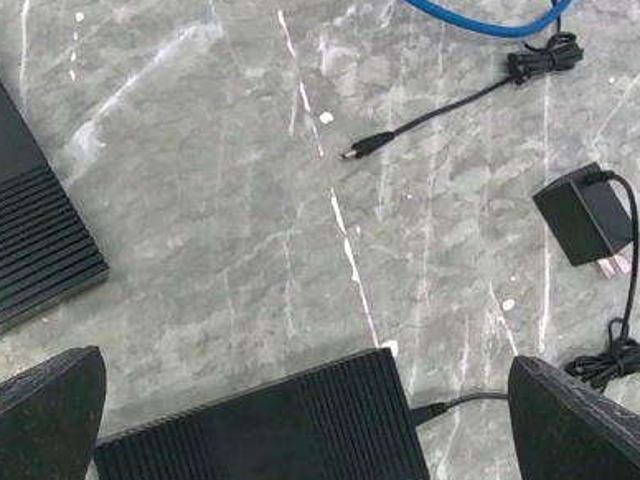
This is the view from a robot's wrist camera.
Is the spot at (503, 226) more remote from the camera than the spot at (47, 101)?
Yes.
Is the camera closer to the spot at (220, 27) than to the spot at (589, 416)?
No.
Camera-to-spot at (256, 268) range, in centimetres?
About 34.7 cm.
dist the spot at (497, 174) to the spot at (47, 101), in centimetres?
About 24.0 cm.
